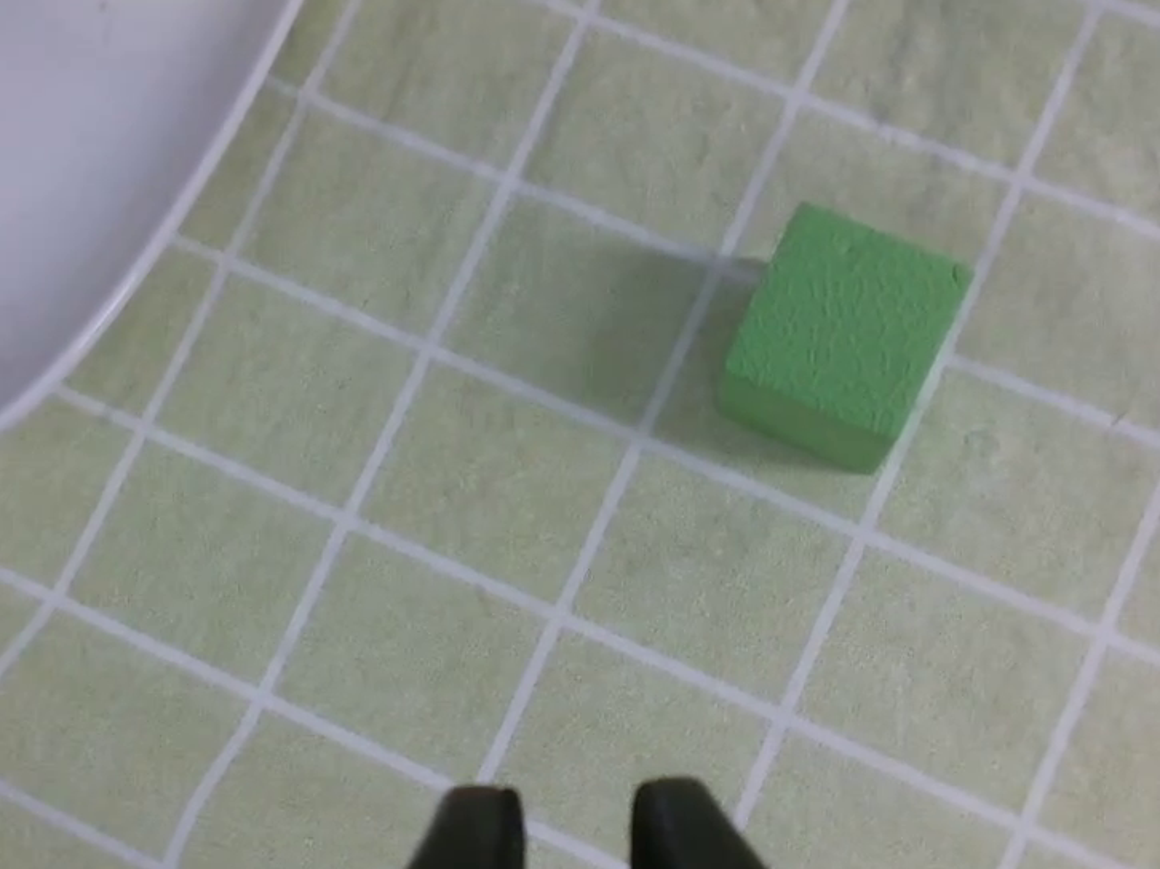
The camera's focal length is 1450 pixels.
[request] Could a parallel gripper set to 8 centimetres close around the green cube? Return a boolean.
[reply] True
